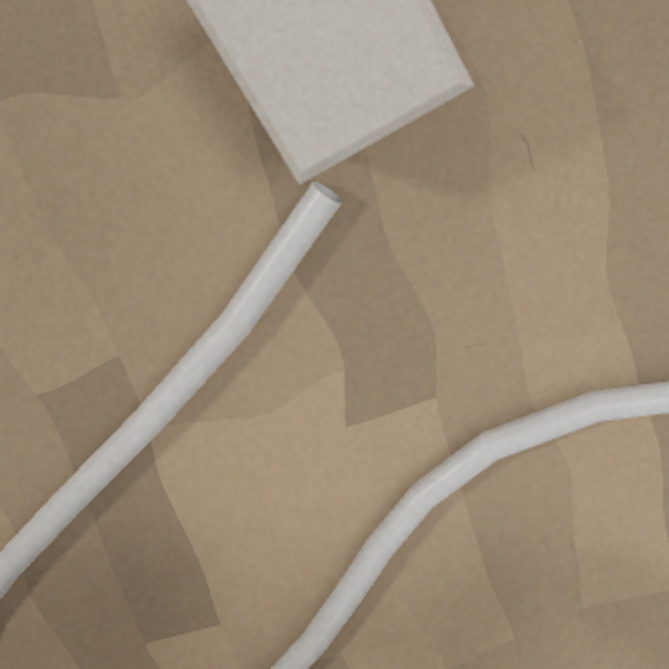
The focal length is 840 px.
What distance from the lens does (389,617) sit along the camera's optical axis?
0.564ft

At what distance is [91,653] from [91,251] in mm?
87

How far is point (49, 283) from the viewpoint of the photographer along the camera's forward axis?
0.150 m

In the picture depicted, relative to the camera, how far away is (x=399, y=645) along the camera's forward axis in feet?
0.572

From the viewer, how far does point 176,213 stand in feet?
0.469

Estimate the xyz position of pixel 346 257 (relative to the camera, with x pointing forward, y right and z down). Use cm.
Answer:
(14.3, 0.2, -1.3)

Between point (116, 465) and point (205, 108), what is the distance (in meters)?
0.066

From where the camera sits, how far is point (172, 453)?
0.161 metres

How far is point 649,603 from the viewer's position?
166 mm

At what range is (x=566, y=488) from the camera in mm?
157

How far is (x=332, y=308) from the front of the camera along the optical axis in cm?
14.7

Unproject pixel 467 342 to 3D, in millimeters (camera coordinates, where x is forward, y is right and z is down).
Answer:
(148, 24, 1)

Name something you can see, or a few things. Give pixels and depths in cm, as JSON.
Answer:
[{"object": "block", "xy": [332, 37], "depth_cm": 10.4}]
